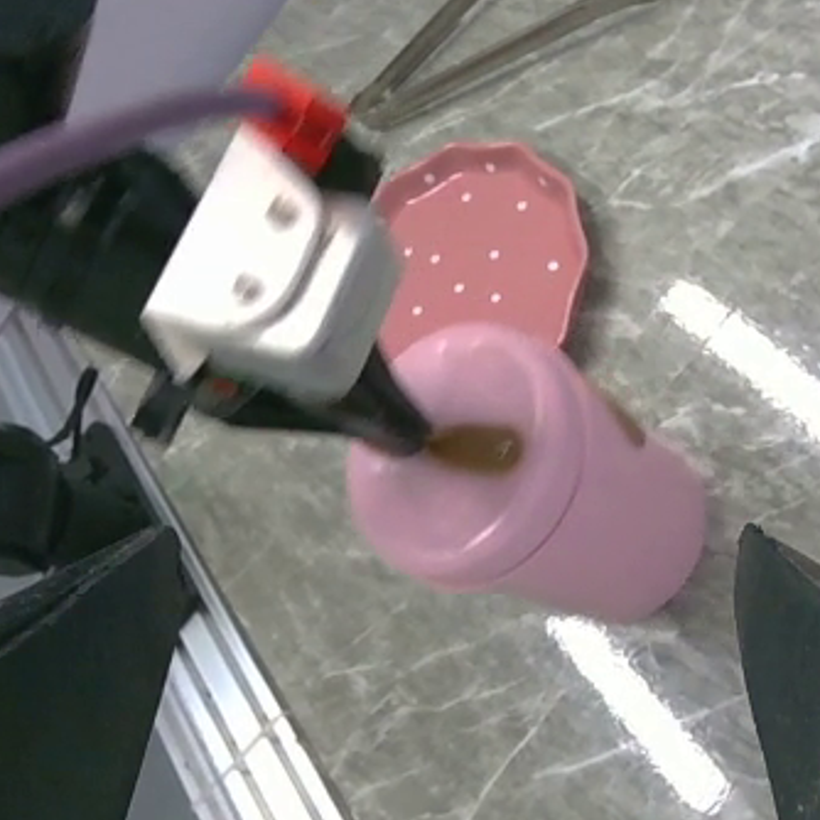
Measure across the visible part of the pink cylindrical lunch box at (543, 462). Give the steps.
Real size ≈ 9.2 cm
Edge pixels: (488, 590), (581, 374)
Apparent size = √((581 − 488)² + (590 − 374)²) = 235 px
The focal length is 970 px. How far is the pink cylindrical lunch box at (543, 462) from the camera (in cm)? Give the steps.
Depth = focal length × real size / apparent size = 970 × 9.2 / 235 = 38.0 cm
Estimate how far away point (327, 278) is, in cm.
21.5
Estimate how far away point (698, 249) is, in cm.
53.3
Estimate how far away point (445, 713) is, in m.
0.535
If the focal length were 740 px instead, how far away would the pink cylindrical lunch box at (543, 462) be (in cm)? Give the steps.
Depth = focal length × real size / apparent size = 740 × 9.2 / 235 = 29.0 cm
